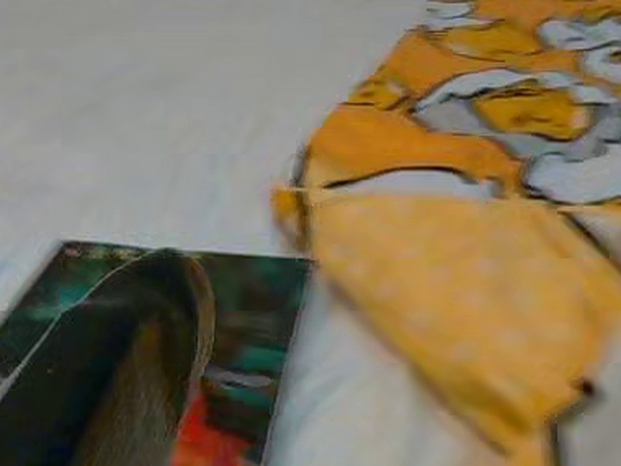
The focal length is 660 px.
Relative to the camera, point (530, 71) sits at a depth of 664 millimeters.
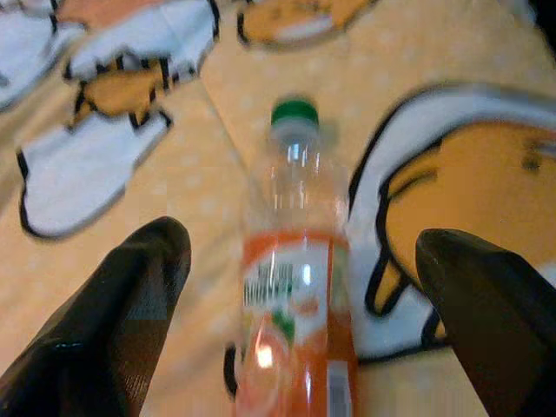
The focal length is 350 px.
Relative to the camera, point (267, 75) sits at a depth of 241 millimeters.
